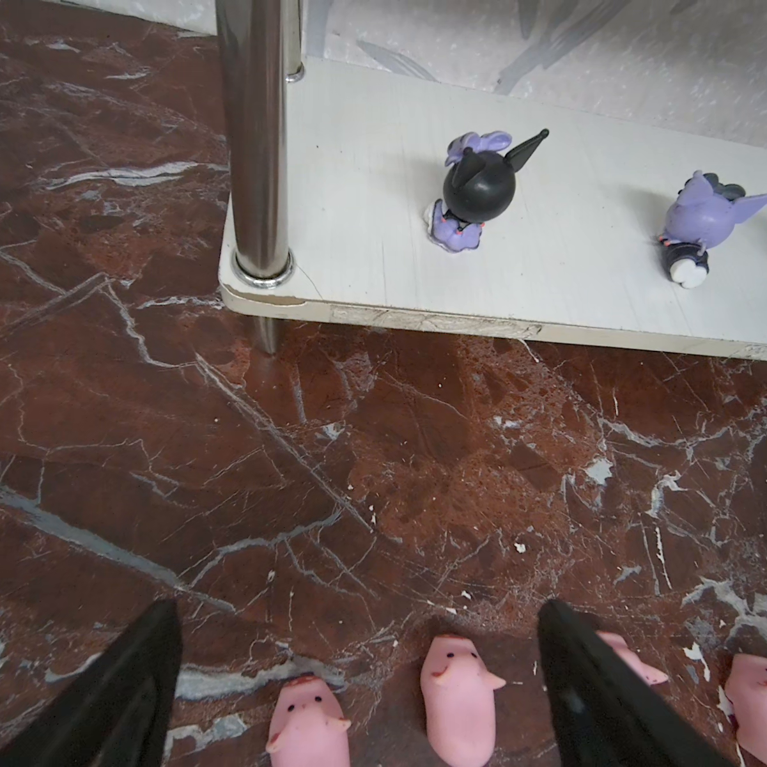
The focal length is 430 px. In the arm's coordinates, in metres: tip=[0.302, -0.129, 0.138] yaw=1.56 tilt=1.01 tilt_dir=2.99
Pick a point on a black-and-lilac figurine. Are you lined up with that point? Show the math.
Black-and-lilac figurine: pixel (479, 185)
Where the gripper would land if lowered straight down: (306, 635)
Offset right in the picture: about 0.061 m
Offset up in the picture: about 0.177 m
Picture right, in the arm's axes = (cos(yaw), sin(yaw)) = (cos(1.56), sin(1.56)) = (0.011, 1.000)
Picture up, in the arm's axes = (-sin(yaw), cos(yaw)) = (-1.000, 0.011)
Move = offset right * picture right + offset up * picture up = 0.061 * (0.011, 1.000) + 0.177 * (-1.000, 0.011) = (-0.176, 0.063) m
Goal = tip + move = (0.302, -0.129) + (-0.176, 0.063) = (0.126, -0.066) m
Length of the move = sqrt((-0.176)^2 + 0.063^2) = 0.187 m
Lined up (within 0.02 m)? 0.187 >= 0.02, so no
